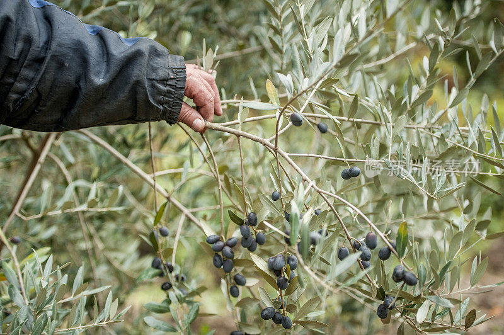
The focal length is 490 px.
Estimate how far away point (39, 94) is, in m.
0.649
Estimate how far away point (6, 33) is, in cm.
61.2
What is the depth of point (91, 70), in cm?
65.5
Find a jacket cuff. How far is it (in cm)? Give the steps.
Pixel: (174, 89)
Edges: (170, 124), (177, 55)
Apparent span = sqrt((177 - 170)^2 + (124 - 55)^2) = 69 px
Physical span: about 10.0 cm
Distance from the camera = focal length * physical span / apparent span = 490 * 10.0 / 69 = 71.0 cm
